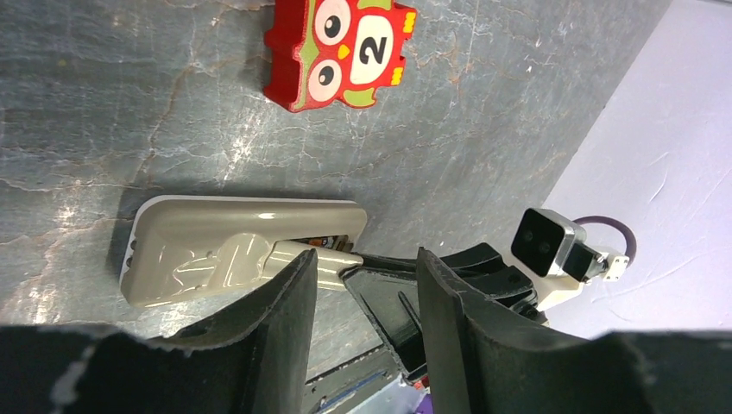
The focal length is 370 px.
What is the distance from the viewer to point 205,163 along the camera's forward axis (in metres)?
0.154

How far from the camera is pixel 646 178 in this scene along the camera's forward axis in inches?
28.96

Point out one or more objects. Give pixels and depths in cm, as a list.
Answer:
- remote control (216, 226): 15.7 cm

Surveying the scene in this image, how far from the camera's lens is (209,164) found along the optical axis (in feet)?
0.509

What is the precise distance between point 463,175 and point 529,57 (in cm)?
12.3

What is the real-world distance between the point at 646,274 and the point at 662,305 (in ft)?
0.208

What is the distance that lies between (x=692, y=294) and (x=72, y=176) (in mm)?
926

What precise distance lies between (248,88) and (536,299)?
8.31 inches

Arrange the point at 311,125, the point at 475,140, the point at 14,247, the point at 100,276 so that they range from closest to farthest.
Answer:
the point at 14,247
the point at 100,276
the point at 311,125
the point at 475,140

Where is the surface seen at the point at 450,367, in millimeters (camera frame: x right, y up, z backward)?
(18, -37, -84)

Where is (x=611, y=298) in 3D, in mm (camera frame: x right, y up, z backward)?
(497, -190, -764)

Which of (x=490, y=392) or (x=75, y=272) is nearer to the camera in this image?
(x=490, y=392)

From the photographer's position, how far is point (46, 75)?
10.3 cm

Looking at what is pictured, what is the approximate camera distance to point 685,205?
2.306 feet

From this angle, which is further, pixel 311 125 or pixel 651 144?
pixel 651 144

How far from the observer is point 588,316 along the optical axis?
78.5 cm

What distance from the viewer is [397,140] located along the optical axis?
9.86 inches

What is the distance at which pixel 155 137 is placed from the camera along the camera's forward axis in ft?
0.438
